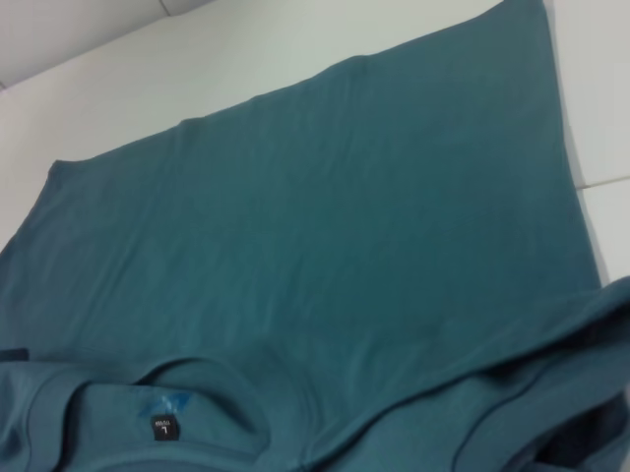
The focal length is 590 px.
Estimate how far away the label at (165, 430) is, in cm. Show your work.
Actual size ≈ 1.4 cm
Opposite edges: (165, 414), (165, 440)
Apparent size = 440 − 414 = 26 px
Depth = focal length × actual size ÷ apparent size = 590 × 1.4 ÷ 26 = 31.8 cm
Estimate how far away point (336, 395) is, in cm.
31.7
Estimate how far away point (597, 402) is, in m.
0.243
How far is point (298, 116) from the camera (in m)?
0.546
